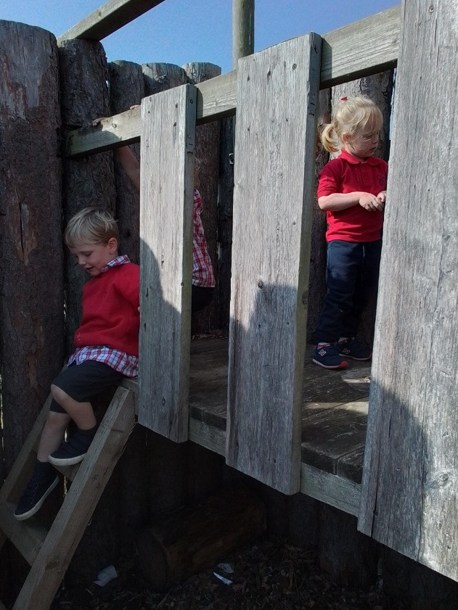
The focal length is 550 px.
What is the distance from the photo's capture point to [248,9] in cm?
429

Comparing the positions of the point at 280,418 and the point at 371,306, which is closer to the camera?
the point at 280,418

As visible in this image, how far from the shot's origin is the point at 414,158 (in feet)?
4.32

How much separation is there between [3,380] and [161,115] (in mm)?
1657

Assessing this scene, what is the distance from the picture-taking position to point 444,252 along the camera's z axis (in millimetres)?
1273

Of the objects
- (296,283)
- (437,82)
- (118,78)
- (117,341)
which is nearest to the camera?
(437,82)

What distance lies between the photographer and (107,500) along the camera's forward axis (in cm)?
329

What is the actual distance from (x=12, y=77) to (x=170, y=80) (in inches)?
37.5

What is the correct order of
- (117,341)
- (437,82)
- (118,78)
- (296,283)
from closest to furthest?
1. (437,82)
2. (296,283)
3. (117,341)
4. (118,78)

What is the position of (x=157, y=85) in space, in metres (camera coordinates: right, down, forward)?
(-0.42, -1.29, 3.26)

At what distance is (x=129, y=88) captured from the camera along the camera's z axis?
313cm

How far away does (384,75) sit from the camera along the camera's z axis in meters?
3.11

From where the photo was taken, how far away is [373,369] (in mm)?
1427

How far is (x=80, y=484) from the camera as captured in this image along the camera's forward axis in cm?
244

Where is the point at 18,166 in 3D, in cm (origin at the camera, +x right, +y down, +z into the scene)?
(-105, -69, 275)

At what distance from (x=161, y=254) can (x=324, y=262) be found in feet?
4.74

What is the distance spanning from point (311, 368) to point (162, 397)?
961 millimetres

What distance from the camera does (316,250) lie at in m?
3.38

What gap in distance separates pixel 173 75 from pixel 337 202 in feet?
4.22

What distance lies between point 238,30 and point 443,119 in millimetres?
3529

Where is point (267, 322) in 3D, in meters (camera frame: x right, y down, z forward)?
(0.12, 0.06, 1.75)

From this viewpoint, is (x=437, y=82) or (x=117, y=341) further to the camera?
(x=117, y=341)
